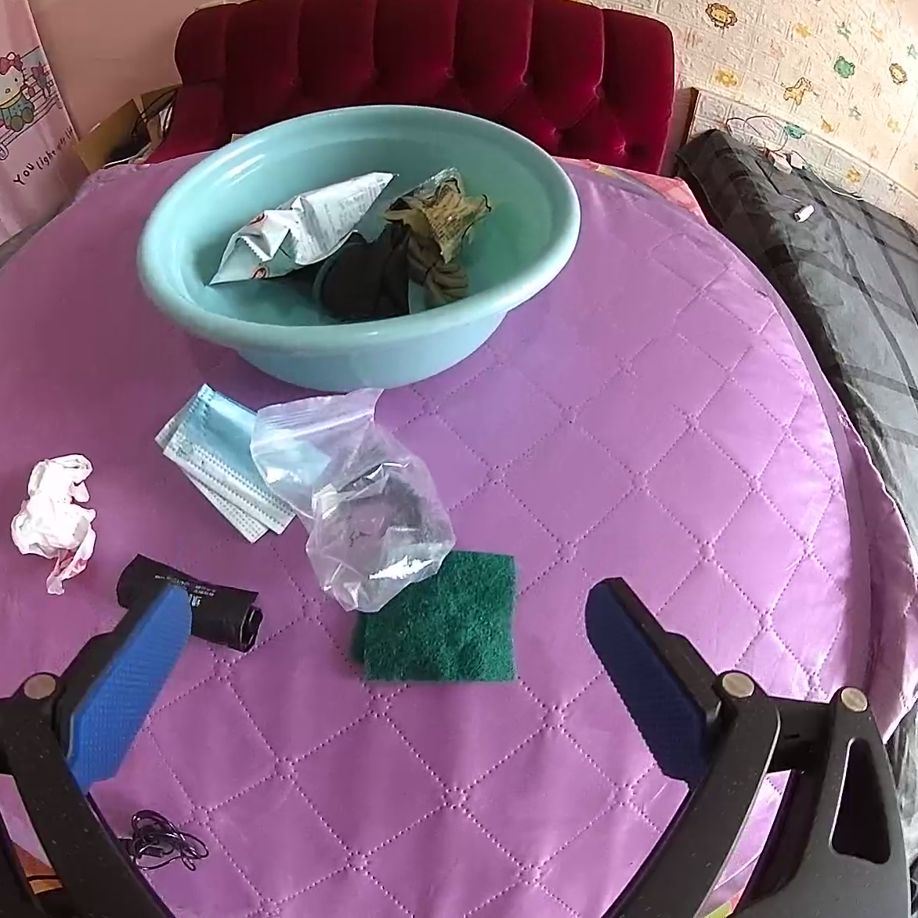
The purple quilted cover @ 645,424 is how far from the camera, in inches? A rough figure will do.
10 inches

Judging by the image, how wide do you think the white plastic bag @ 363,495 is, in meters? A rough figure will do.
0.06 meters

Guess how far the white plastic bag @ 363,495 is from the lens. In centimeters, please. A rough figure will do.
20 centimeters

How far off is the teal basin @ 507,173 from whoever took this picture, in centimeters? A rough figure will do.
29 centimeters

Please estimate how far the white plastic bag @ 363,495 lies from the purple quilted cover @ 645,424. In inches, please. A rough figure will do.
7 inches

